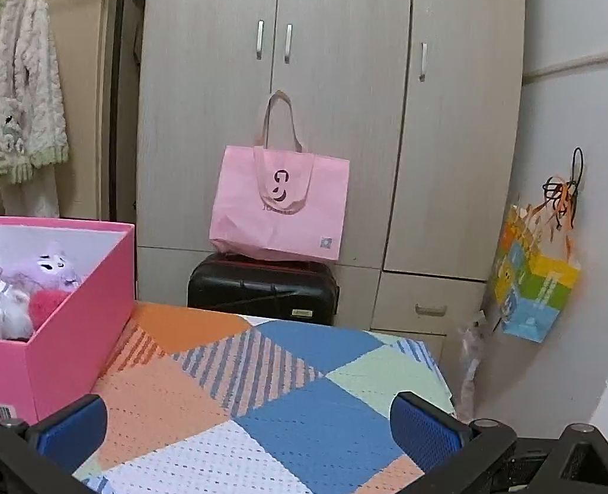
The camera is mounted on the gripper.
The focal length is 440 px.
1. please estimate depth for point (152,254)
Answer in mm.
1217
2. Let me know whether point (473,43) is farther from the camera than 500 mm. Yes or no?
yes
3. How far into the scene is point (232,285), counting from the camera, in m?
1.020
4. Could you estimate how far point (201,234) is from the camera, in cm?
120.4
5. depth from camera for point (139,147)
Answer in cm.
112.9
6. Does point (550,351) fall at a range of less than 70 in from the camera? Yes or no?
yes
